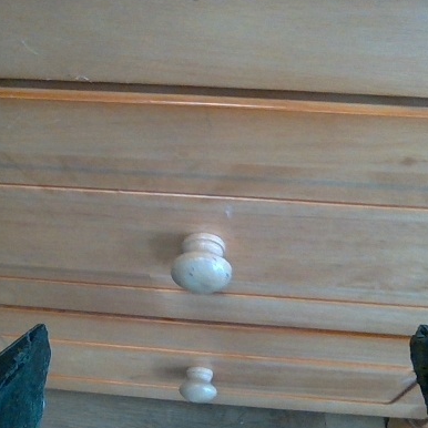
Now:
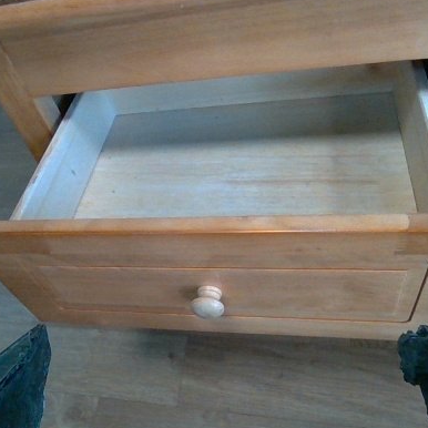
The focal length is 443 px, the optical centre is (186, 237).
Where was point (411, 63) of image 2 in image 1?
out of view
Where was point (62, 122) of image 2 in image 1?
out of view
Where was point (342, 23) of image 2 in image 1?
out of view
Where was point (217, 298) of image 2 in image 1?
moved
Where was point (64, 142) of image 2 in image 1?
out of view
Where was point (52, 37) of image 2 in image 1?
out of view
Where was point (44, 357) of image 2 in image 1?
on the gripper
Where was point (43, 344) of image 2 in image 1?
on the gripper
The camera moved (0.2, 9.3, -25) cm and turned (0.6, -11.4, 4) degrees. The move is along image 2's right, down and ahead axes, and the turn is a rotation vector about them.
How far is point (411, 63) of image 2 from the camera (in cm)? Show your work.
Same point in image 1: out of view, so can't triangulate
Depth: about 38.9 cm
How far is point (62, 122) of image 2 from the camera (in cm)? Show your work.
Same point in image 1: out of view, so can't triangulate
Depth: about 46.4 cm
